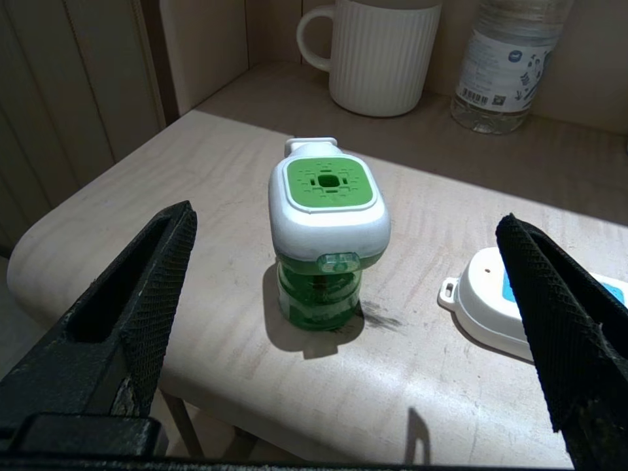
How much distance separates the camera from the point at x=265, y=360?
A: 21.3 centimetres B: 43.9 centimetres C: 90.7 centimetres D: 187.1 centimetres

A

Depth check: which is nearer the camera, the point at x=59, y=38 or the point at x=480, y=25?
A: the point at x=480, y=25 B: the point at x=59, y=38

A

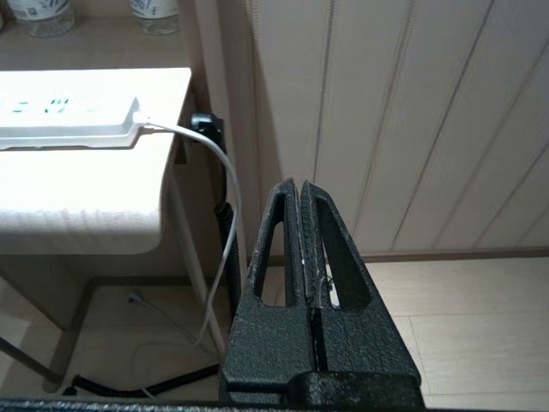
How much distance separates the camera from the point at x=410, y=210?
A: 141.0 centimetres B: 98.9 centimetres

B

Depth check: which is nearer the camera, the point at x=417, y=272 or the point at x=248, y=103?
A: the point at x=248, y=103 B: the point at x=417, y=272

A

